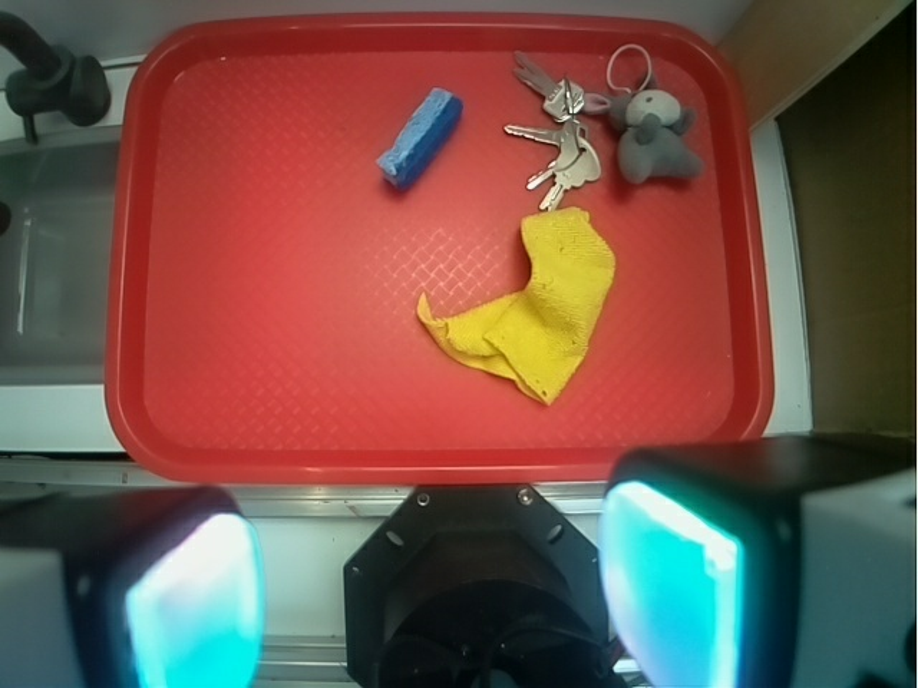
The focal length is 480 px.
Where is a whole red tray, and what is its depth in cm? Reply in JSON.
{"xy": [289, 373], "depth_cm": 29.3}
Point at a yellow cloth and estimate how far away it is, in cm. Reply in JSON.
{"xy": [538, 307], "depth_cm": 27.1}
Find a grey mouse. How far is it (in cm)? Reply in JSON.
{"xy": [653, 141], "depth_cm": 27.8}
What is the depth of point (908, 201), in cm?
22.2
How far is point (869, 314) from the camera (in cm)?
25.7
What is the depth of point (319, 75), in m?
0.311
